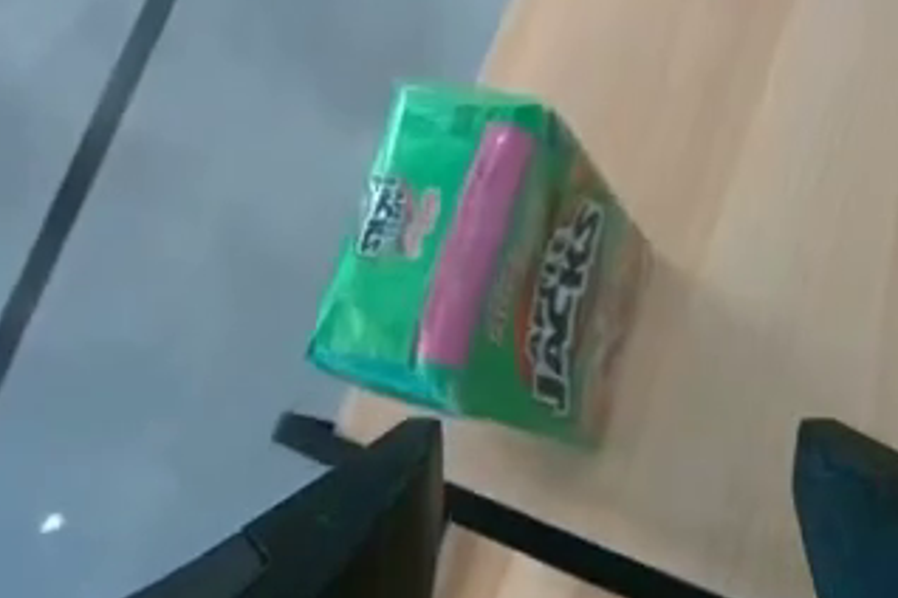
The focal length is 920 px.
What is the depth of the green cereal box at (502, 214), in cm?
20.4
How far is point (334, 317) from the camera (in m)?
0.202
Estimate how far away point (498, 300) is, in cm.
20.7
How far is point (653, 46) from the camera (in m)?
0.334
